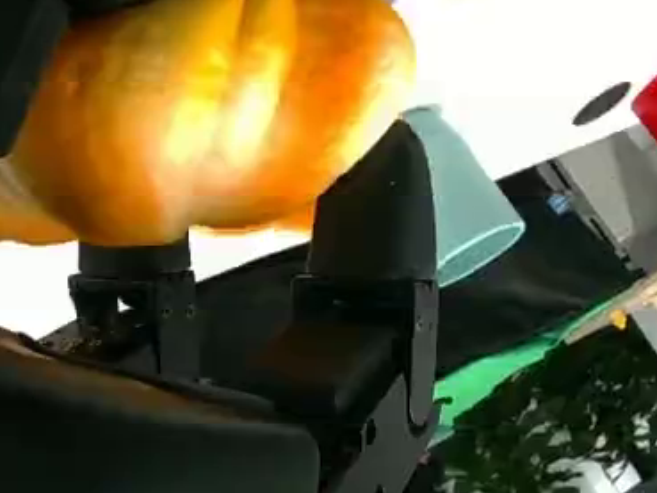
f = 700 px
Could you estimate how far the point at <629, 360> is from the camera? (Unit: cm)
404 cm
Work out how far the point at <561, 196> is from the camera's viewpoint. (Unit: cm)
112 cm
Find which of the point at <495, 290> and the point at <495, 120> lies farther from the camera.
The point at <495, 290>
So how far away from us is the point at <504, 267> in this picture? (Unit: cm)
104 cm
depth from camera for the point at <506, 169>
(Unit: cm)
65 cm
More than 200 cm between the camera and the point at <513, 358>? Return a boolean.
False
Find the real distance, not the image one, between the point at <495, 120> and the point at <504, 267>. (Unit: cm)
55 cm
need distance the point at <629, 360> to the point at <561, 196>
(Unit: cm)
332 cm
